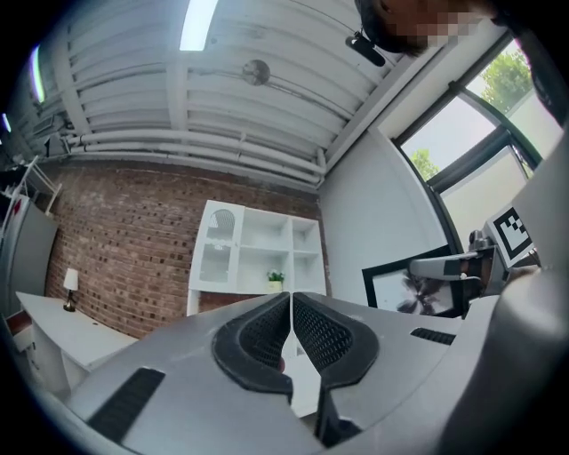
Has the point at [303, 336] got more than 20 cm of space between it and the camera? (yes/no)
no
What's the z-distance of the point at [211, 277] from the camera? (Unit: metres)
0.777
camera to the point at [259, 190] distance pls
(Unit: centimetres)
159.2
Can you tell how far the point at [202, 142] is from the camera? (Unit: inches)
46.3
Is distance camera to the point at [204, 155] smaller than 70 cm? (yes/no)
no
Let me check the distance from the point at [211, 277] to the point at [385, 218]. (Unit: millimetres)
1402
